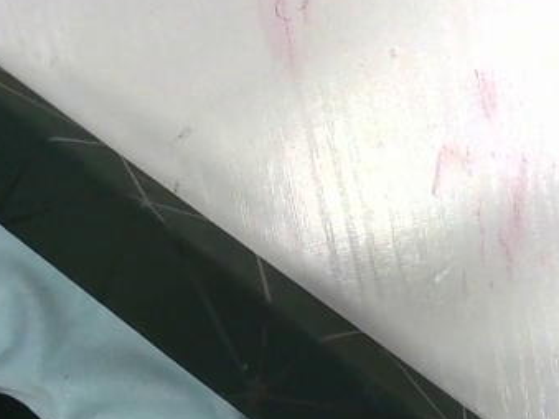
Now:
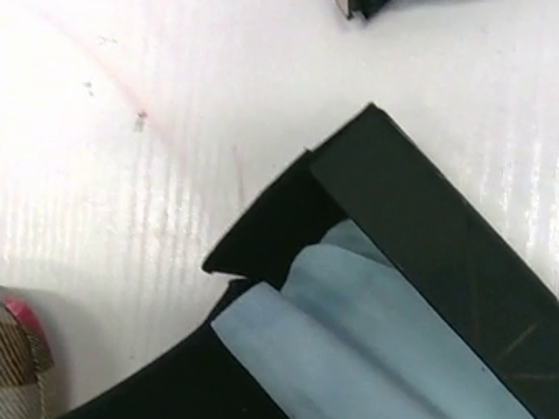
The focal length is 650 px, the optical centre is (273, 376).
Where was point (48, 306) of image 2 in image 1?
out of view
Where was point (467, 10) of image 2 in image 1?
out of view
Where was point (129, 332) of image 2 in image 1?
out of view
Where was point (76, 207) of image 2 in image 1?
out of view
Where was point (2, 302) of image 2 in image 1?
out of view
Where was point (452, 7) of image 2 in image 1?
out of view
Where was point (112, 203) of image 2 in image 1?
out of view
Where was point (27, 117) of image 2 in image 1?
out of view
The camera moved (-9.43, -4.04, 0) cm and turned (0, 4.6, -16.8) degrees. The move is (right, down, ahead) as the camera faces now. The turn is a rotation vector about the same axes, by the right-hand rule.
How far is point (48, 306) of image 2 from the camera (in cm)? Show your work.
Match in image 1: out of view, so can't triangulate
Depth ~ 19.5 cm
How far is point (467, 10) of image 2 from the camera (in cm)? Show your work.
Match in image 1: out of view, so can't triangulate
Depth ~ 14.8 cm
